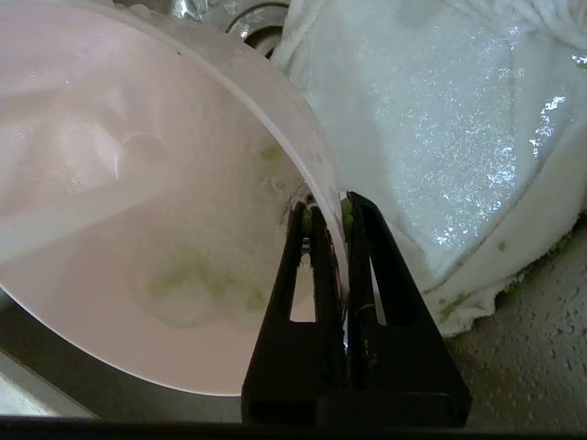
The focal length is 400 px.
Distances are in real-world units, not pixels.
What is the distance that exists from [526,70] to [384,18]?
10.5cm

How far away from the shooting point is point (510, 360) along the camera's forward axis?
284mm

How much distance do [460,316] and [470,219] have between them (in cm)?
9.7

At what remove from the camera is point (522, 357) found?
0.273m

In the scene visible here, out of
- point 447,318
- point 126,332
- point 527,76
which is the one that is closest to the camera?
point 126,332

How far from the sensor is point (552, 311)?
0.270 m

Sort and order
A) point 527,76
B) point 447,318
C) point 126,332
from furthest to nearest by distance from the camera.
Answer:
point 447,318 → point 527,76 → point 126,332

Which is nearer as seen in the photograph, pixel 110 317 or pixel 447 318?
pixel 110 317

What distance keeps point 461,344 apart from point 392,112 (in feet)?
0.716

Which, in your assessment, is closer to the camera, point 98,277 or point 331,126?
point 98,277

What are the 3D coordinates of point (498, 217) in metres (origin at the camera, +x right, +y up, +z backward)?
(0.163, 0.002, -0.312)

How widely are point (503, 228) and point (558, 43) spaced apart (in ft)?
0.444

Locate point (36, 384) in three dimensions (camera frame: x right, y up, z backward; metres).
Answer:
(-0.208, -0.133, -0.318)

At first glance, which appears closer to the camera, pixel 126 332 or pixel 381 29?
pixel 126 332

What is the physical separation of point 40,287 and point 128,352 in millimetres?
49

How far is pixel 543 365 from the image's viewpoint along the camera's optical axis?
0.823 ft

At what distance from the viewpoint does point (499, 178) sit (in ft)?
0.985

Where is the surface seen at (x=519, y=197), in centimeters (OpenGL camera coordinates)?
(17.2, 1.7, -29.9)

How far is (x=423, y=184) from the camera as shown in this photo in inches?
12.88

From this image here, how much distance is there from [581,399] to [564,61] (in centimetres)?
20.8

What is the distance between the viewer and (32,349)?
1.082 feet

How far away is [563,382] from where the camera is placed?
0.227 meters

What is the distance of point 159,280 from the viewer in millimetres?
201
